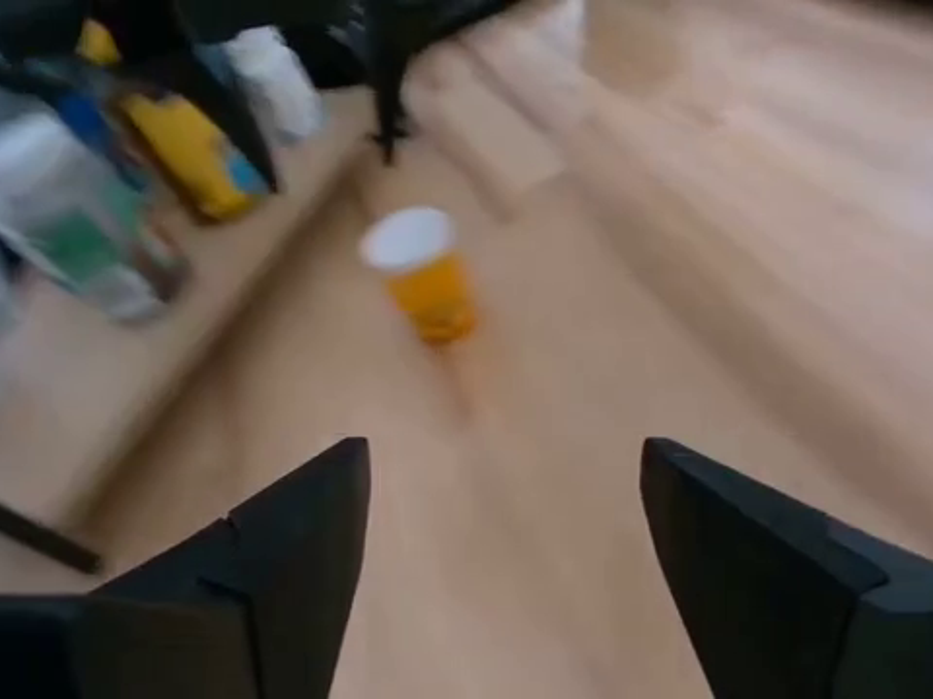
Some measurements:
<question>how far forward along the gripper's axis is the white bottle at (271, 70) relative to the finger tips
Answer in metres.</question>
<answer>0.407 metres</answer>
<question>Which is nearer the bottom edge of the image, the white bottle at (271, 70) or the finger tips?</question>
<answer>the finger tips</answer>
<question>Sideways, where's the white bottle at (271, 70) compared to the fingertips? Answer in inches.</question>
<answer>5.7 inches to the left</answer>
